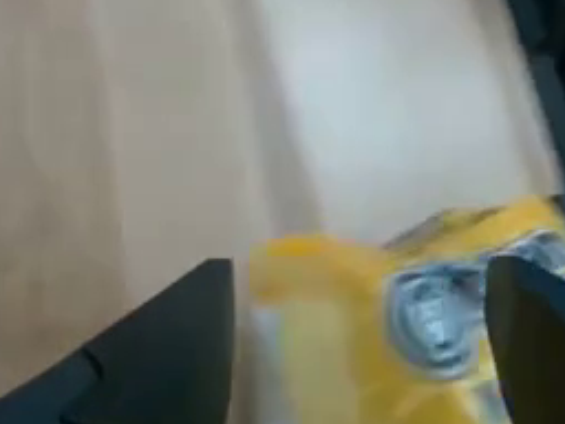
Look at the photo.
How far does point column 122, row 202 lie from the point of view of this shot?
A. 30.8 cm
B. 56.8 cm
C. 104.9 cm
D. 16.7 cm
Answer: D
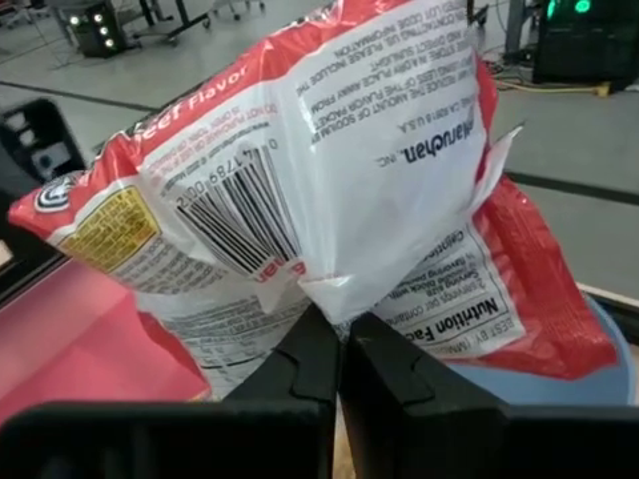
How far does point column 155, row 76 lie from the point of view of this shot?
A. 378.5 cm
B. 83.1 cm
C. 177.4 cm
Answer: A
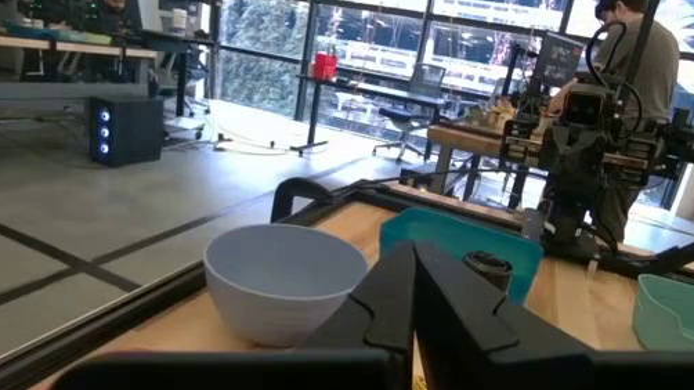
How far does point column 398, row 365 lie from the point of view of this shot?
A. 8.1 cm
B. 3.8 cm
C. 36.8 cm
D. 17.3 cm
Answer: B
